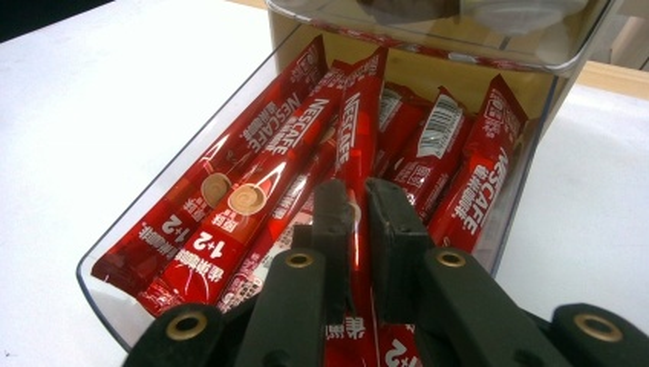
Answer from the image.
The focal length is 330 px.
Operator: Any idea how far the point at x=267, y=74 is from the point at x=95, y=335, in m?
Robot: I'd say 0.150 m.
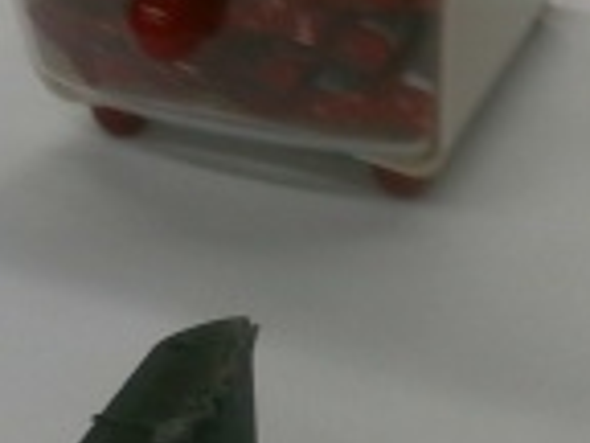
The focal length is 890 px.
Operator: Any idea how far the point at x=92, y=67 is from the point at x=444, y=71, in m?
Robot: I'd say 0.099 m.
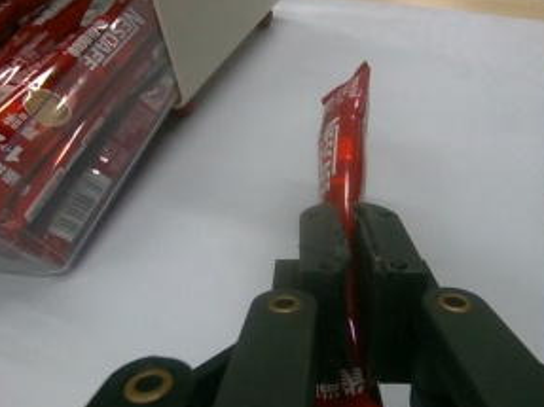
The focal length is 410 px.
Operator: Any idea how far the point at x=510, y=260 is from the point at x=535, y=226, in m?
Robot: I'd say 0.026 m.
